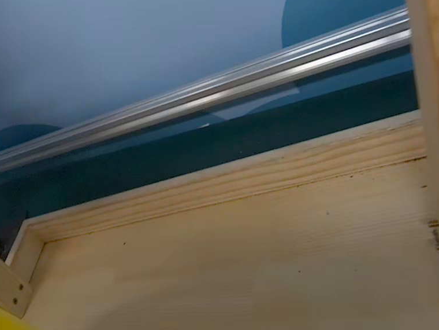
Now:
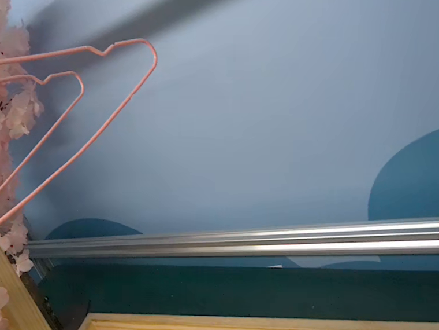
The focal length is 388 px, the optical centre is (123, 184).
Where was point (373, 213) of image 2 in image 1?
[287, 40]
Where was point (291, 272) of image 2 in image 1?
[217, 127]
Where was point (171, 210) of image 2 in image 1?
[87, 92]
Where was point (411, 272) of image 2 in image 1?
[328, 93]
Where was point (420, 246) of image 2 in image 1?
[333, 59]
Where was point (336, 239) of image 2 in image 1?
[254, 75]
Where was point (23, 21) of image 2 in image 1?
out of view
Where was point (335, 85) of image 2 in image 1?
out of view
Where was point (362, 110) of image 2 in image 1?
out of view
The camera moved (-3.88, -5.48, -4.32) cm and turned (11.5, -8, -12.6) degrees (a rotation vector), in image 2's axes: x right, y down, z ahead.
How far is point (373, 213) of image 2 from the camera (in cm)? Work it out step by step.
Same point in image 1: (287, 40)
Lens distortion: small, but non-square pixels can throw off triangulation
Estimated depth ≈ 52.5 cm
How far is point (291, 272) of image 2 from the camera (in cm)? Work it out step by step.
Same point in image 1: (217, 127)
Lens distortion: small, but non-square pixels can throw off triangulation
Estimated depth ≈ 63.5 cm
